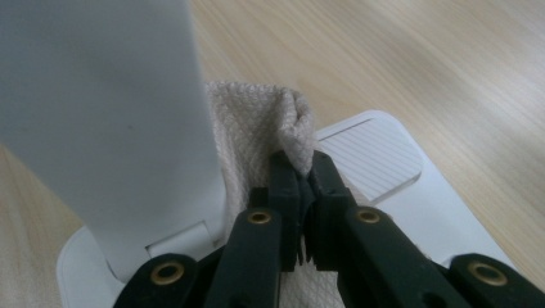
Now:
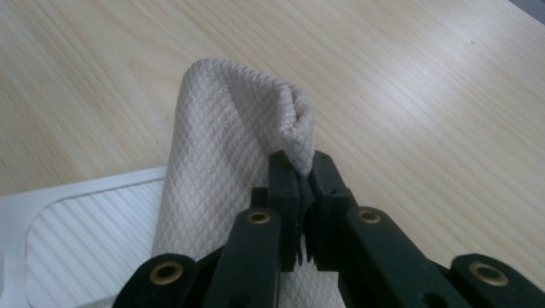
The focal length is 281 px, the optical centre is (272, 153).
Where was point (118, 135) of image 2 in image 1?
hidden
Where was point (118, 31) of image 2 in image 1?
[288, 55]
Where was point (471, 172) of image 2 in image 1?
out of view
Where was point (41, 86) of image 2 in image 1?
hidden
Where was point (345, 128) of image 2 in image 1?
[491, 160]
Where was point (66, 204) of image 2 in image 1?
hidden
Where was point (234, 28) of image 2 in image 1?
[380, 59]
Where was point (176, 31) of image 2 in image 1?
[333, 58]
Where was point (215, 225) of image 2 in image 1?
hidden
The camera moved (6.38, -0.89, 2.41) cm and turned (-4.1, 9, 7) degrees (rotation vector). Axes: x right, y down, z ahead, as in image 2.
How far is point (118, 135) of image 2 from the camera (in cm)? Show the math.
Same point in image 1: hidden, so can't triangulate
Estimated depth: about 13.7 cm
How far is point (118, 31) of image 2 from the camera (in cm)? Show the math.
Same point in image 1: (288, 55)
Lens distortion: small
Corrected for the turn = (288, 55) rotated by (4.1, -9, -7) degrees = (230, 33)
Disparity in x = 230 - 118 = 112 px
Pixels from centre = 230 - 272 = -42 px
Depth = (focal length * move right - pixels from centre * move ahead) / disparity = (281 * 6.38 - (-42) * 2.41) / 112 = (1792.78 - (-101.22)) / 112 = 1894 / 112 = 16.9 cm
